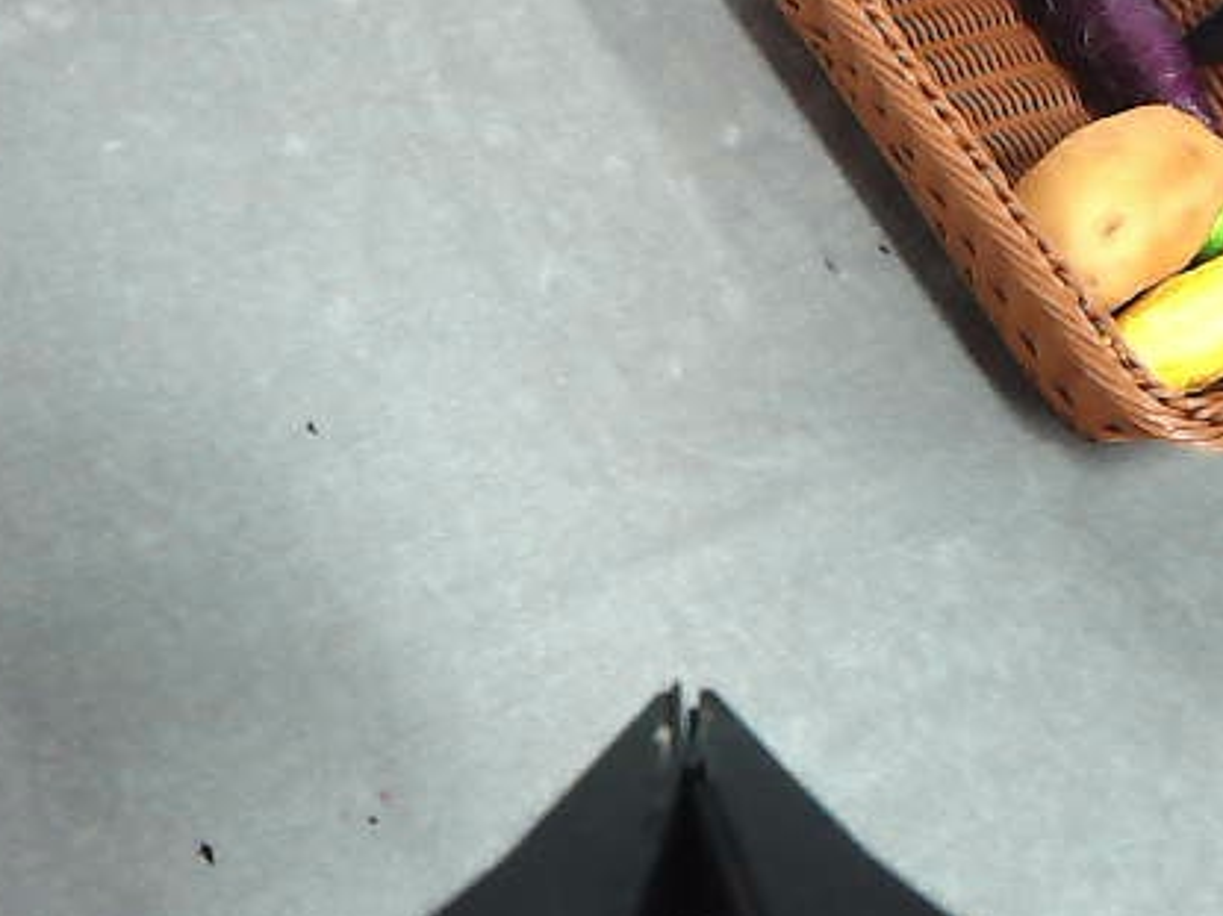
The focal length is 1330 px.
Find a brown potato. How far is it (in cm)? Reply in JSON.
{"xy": [1139, 184], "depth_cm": 43.5}
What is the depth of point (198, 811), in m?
0.327
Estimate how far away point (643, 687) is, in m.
0.376
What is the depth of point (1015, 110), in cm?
52.4
